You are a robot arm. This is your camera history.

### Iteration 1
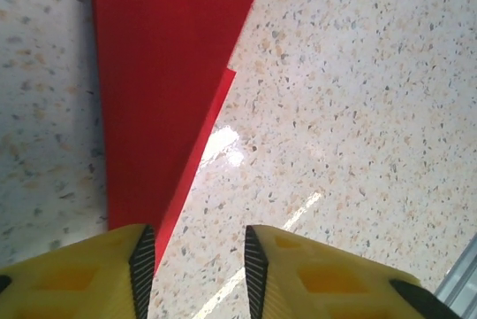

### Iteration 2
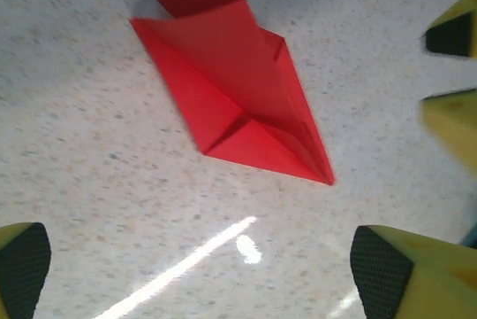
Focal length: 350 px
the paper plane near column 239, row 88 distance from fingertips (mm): 160
